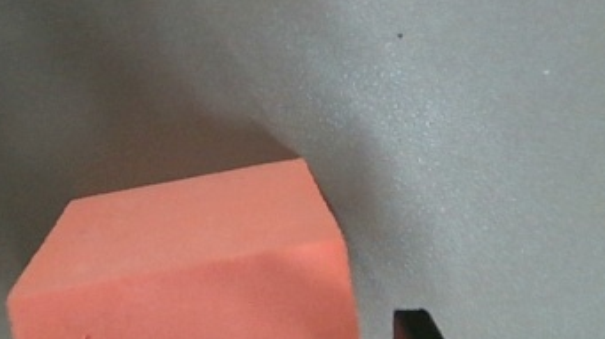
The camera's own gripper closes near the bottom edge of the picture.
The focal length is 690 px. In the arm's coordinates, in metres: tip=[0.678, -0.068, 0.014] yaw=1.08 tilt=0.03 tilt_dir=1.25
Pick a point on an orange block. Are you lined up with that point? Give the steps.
Orange block: pixel (185, 309)
Going straight down, the gripper lands at: (193, 323)
Offset right in the image ~ 0.000 m
Offset up in the image ~ 0.025 m
Image right, in the arm's axes = (cos(yaw), sin(yaw)) = (cos(1.08), sin(1.08)) = (0.471, 0.882)
Image up, in the arm's axes = (-sin(yaw), cos(yaw)) = (-0.882, 0.471)
Move = offset right * image right + offset up * image up = 0.000 * (0.471, 0.882) + 0.025 * (-0.882, 0.471) = (-0.022, 0.012) m
Goal = tip + move = (0.678, -0.068) + (-0.022, 0.012) = (0.656, -0.056) m
Length of the move = sqrt((-0.022)**2 + 0.012**2) = 0.025 m
Lined up (within 0.02 m)? 0.025 >= 0.02, so no
